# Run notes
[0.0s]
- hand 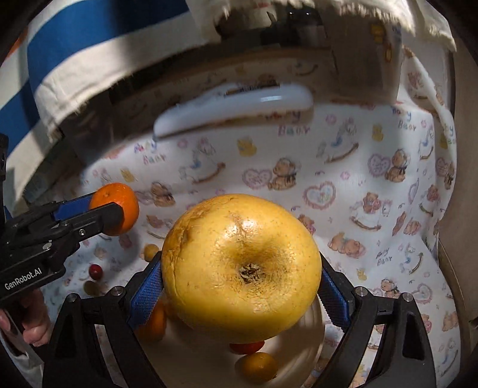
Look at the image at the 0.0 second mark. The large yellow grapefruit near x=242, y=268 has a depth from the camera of 7.6 centimetres.
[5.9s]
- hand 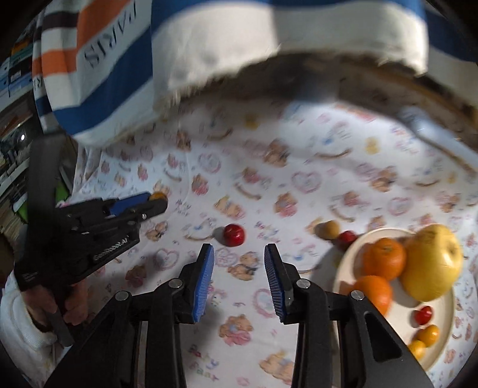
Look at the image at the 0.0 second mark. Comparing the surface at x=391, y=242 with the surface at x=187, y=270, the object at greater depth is the surface at x=391, y=242.
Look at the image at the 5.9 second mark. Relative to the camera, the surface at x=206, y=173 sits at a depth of 26.3 centimetres.
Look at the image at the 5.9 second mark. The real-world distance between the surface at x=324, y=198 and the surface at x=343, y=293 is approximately 11.8 centimetres.
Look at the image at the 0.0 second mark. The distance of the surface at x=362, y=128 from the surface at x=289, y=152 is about 7.7 centimetres.
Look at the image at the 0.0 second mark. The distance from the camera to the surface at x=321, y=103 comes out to 12.8 centimetres.
